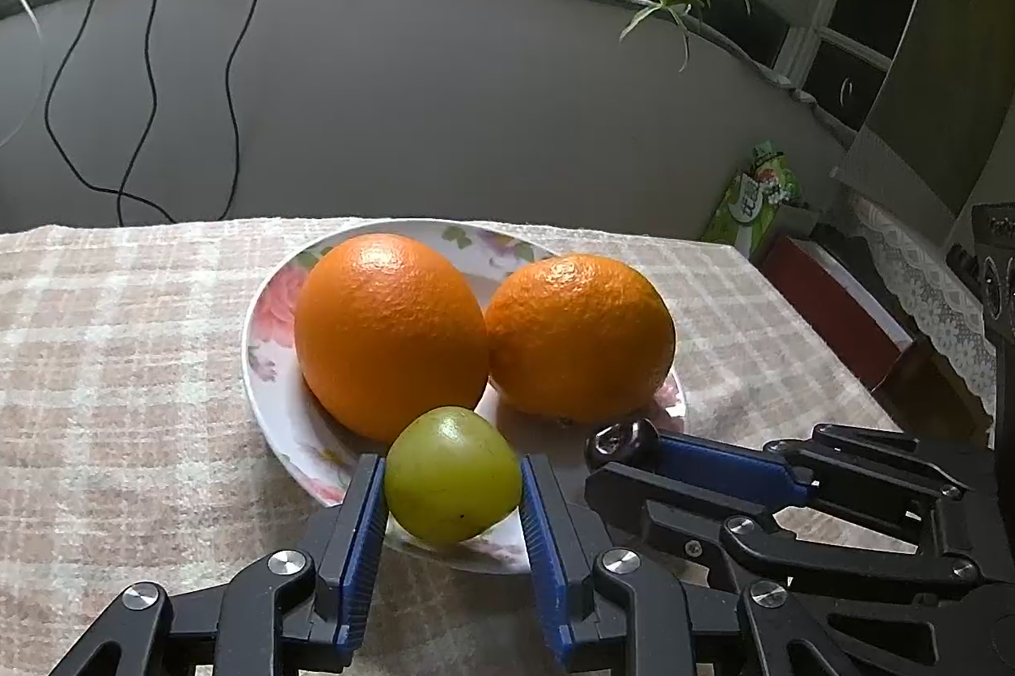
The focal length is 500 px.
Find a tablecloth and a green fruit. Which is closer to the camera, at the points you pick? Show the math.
Tablecloth: at (61, 386), depth ≈ 16.0 cm
Green fruit: at (453, 476), depth ≈ 10.9 cm
Depths: 10.9 < 16.0
Closer: green fruit
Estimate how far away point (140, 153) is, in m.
0.429
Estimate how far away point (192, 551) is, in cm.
13.5
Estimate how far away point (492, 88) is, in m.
0.543
